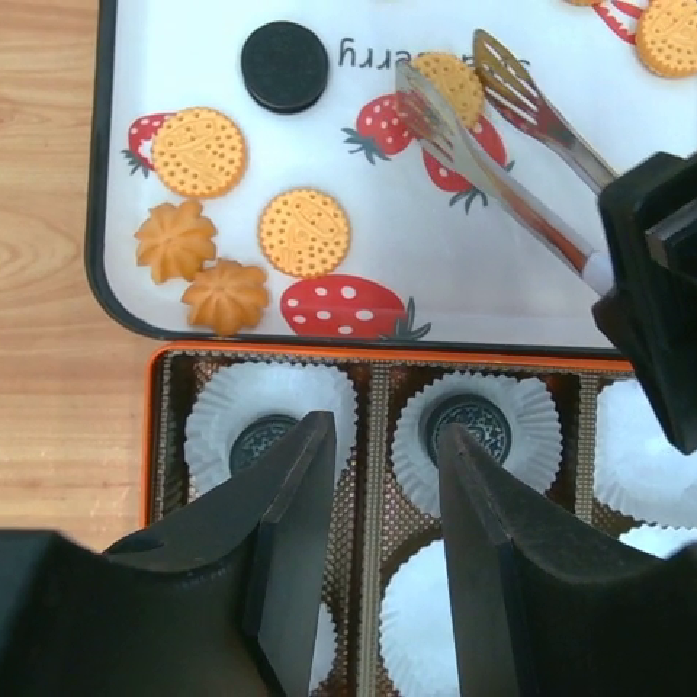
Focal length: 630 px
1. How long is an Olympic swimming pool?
50 metres
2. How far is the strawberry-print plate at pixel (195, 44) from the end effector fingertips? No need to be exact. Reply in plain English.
That's about 283 millimeters.
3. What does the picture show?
A gripper reaches over a divided box with paper cups and dark round cookies, next to a strawberry-print tray holding more cookies and metal tongs.
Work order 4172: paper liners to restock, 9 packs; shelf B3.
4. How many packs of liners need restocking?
9 packs
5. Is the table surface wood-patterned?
Yes, it is.
